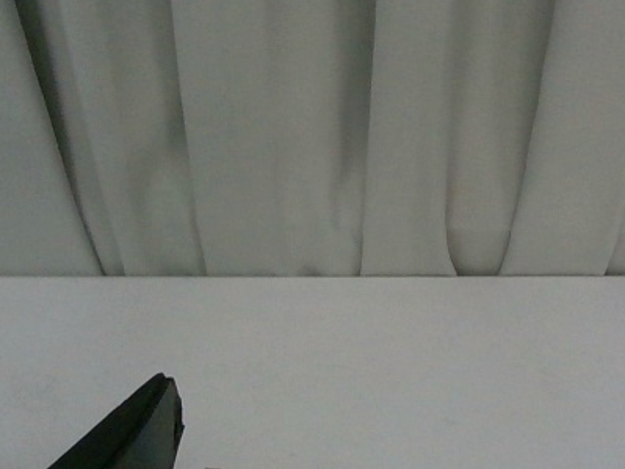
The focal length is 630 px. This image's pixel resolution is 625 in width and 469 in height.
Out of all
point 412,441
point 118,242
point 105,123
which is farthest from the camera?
point 118,242

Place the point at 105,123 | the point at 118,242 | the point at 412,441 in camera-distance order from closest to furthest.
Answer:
the point at 412,441
the point at 105,123
the point at 118,242

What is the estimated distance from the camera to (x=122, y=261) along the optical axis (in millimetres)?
595

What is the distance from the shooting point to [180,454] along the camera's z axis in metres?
0.42

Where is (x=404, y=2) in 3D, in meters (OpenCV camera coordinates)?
(0.063, -0.158, 0.421)

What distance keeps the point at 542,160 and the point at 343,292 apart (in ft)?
0.69

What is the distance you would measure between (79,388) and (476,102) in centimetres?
37.7

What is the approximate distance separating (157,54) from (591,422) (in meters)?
0.42

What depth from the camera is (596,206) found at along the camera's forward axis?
0.52 meters

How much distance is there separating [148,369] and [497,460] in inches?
10.72

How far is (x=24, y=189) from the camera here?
0.55 m

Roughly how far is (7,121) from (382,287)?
1.133 feet

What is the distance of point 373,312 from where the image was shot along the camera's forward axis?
0.55 meters

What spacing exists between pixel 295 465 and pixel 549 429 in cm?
17.9

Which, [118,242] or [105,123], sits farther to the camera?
[118,242]

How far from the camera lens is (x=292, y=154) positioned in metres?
0.51

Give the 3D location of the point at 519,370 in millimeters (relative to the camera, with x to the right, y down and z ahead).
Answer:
(162, 107, 478)

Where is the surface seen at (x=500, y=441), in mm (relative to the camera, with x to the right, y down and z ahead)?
(129, 142, 419)

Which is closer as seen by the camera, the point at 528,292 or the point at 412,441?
the point at 412,441

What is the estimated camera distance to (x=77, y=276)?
0.61 metres

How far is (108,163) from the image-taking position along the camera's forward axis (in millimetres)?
525

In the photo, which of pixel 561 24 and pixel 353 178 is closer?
pixel 561 24

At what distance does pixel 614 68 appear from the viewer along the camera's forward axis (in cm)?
44.0
